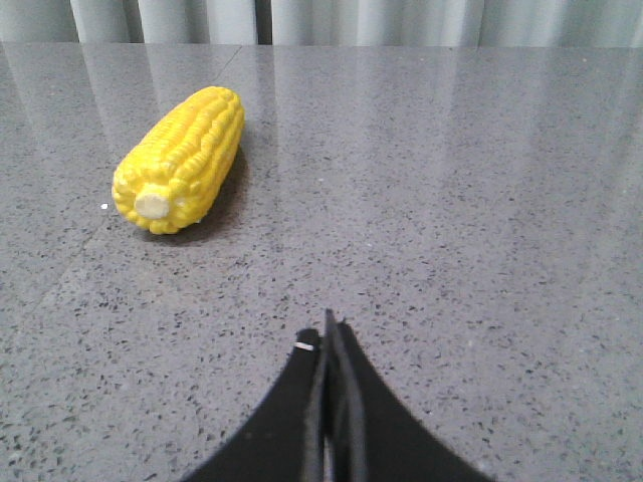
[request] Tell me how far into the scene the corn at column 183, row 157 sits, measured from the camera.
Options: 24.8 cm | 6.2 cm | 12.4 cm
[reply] 24.8 cm
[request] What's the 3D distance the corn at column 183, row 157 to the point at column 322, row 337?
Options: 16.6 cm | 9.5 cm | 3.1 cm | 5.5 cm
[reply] 16.6 cm
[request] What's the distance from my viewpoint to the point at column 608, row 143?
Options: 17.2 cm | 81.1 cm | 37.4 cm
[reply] 37.4 cm
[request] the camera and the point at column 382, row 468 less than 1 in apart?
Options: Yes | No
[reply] No
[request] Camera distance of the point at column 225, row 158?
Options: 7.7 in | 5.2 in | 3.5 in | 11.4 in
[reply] 11.4 in
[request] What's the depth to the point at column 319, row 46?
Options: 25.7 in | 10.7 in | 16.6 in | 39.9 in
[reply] 25.7 in
